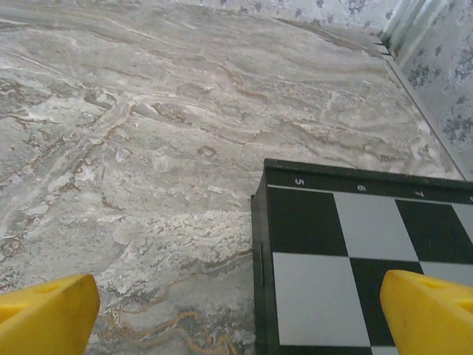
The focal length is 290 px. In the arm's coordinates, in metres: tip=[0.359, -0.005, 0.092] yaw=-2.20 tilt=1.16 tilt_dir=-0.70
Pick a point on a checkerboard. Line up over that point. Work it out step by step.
Checkerboard: at (355, 259)
Going straight down, the gripper lands at: (218, 339)
Error right in the image ≈ 0.064 m
Error up in the image ≈ 0.029 m
Image right, in the arm's axes = (cos(yaw), sin(yaw)) = (cos(-2.20), sin(-2.20)) = (-0.589, -0.808)
Image up, in the arm's axes = (-sin(yaw), cos(yaw)) = (0.808, -0.589)
Move = error right × image right + error up × image up = 0.064 × (-0.589, -0.808) + 0.029 × (0.808, -0.589) = (-0.014, -0.069) m
Goal = tip + move = (0.359, -0.005) + (-0.014, -0.069) = (0.345, -0.074) m
Length of the move = √((-0.014)² + (-0.069)²) = 0.070 m
Already lined up (within 0.02 m)? 0.070 ≥ 0.02, so no
